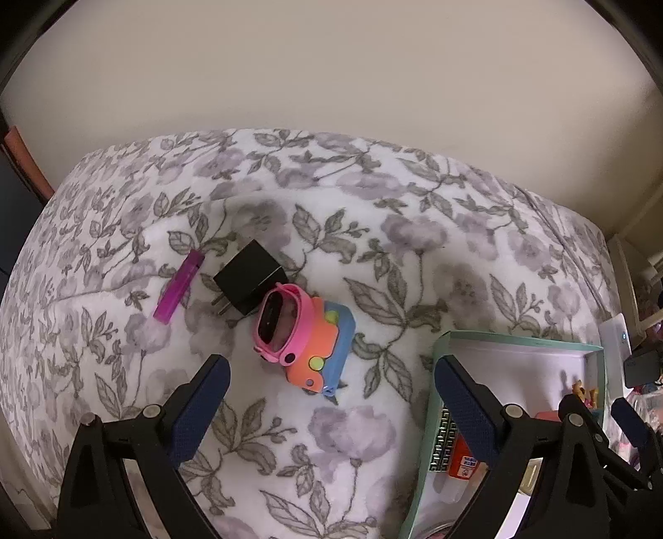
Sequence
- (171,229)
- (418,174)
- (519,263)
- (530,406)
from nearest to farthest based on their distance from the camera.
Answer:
1. (530,406)
2. (519,263)
3. (171,229)
4. (418,174)

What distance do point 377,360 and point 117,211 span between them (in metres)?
0.413

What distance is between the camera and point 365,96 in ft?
0.948

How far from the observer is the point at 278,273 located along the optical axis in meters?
0.204

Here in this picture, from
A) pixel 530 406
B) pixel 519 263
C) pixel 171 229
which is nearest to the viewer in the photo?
pixel 530 406

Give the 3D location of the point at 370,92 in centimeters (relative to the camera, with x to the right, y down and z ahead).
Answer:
(5.2, -23.8, 28.4)

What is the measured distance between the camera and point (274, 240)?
24.9 cm

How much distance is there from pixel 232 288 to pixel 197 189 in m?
0.180

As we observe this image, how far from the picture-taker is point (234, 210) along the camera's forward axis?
0.268 metres

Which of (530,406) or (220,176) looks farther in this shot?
(220,176)

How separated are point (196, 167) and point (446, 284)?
35.7cm

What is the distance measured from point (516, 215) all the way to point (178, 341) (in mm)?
418

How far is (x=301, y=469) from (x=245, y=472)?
1.82 inches

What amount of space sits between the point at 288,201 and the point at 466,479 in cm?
30.8

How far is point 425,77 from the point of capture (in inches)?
9.59

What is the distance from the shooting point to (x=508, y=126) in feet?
0.837

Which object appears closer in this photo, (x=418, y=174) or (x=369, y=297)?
(x=369, y=297)

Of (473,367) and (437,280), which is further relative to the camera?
(437,280)

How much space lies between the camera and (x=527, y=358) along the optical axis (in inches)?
7.29

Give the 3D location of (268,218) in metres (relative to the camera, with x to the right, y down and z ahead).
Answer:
(-0.066, -0.054, 0.261)

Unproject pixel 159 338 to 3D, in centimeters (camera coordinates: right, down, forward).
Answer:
(-16.5, 6.4, 20.0)

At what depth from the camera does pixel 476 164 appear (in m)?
0.320

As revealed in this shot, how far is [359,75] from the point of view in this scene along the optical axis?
0.871 ft
